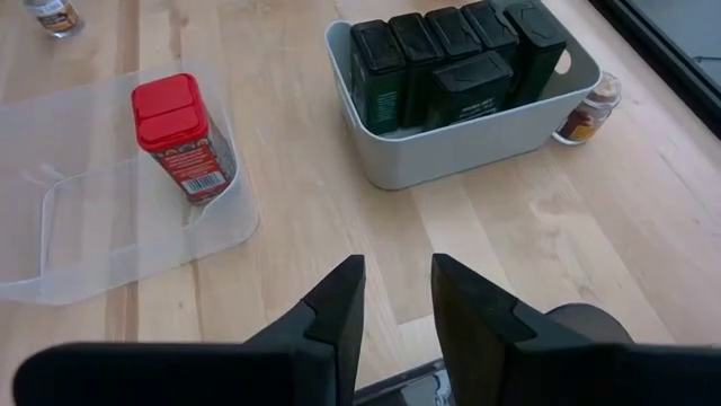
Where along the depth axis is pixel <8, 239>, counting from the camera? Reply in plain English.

31 cm or so.

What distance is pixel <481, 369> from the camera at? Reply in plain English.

Roughly 7 cm from the viewpoint.

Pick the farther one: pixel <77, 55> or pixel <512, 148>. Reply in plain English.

Pixel <77, 55>, I'd say.

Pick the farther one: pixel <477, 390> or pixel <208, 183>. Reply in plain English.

That would be pixel <208, 183>.

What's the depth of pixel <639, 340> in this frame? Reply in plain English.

It's roughly 26 cm from the lens.

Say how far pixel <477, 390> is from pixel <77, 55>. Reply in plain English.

That's roughly 53 cm.

